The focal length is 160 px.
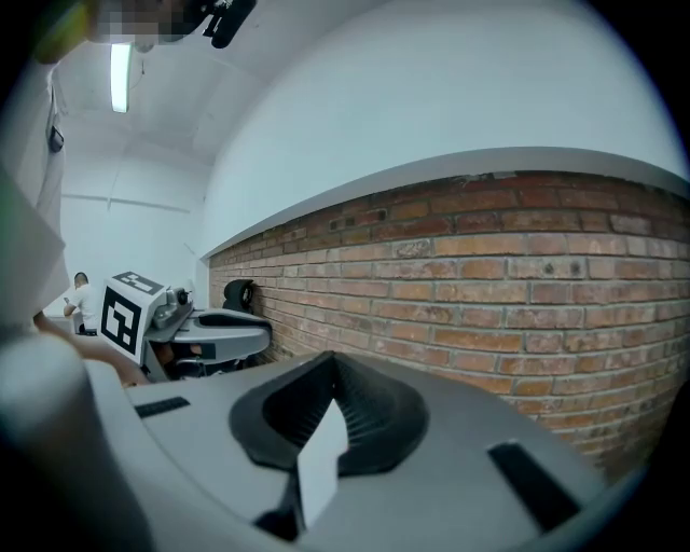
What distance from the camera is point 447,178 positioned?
35.6 centimetres

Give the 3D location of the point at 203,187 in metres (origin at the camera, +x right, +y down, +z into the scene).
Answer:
(-1.989, -1.259, 1.737)

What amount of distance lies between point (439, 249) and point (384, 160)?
0.840 feet

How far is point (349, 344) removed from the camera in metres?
0.53

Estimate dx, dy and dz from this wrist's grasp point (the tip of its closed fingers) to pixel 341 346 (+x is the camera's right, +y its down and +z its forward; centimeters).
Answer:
(0.1, 20.0, 44.4)

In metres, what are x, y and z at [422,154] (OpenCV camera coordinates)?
(0.164, -0.250, 0.274)

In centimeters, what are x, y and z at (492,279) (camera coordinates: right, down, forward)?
(34.9, 1.1, 30.4)

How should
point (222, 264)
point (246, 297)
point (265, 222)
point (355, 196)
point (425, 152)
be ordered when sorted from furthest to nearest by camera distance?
1. point (222, 264)
2. point (246, 297)
3. point (265, 222)
4. point (355, 196)
5. point (425, 152)

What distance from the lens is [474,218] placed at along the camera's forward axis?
1.066 feet

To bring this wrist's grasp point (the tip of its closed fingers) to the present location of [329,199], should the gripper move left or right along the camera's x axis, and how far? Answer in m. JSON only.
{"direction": "left", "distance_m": 0.036}

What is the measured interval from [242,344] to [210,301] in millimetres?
2293

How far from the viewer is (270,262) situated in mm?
841

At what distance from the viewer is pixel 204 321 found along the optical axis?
0.17m

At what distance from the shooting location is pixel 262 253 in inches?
35.28

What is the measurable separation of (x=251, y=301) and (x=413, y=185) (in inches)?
41.33

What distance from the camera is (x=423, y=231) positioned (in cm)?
40.5

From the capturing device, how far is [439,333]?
372 millimetres

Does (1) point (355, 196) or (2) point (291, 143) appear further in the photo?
(2) point (291, 143)

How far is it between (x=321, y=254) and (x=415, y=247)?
0.34 metres

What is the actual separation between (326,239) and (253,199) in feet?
1.48

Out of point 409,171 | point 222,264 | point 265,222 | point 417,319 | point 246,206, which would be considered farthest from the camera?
point 222,264

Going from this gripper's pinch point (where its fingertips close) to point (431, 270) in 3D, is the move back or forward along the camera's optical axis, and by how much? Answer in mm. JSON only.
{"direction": "forward", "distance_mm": 286}

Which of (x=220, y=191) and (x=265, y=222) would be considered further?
(x=220, y=191)

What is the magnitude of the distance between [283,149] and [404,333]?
84.0 centimetres

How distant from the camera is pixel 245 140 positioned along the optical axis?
0.94 meters

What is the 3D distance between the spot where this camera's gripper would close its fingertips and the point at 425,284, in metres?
0.37
